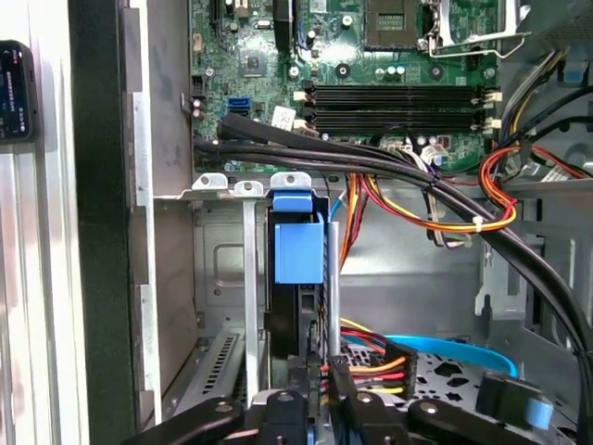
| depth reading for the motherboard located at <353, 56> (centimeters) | 29.0 |
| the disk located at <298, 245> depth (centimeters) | 15.8 |
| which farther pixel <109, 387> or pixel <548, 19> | pixel <548, 19> |
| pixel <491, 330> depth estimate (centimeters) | 31.1 |
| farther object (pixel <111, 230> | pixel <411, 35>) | pixel <411, 35> |
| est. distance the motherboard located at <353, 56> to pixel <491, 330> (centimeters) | 25.6 |
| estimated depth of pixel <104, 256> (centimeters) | 14.0 |
